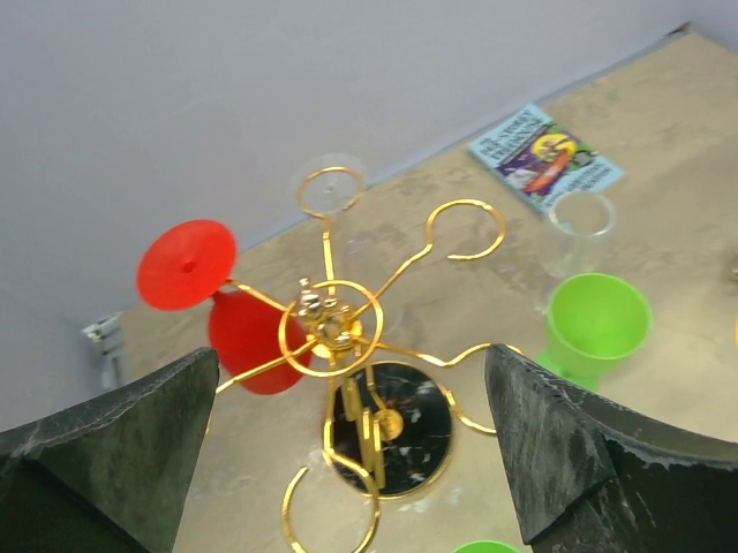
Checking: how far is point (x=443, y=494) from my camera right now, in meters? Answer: 0.486
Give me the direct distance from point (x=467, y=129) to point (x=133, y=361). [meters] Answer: 0.640
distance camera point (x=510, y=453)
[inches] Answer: 4.8
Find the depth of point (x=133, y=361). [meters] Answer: 0.643
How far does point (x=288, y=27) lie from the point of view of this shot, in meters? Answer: 0.516
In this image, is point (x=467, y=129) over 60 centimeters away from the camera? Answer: Yep
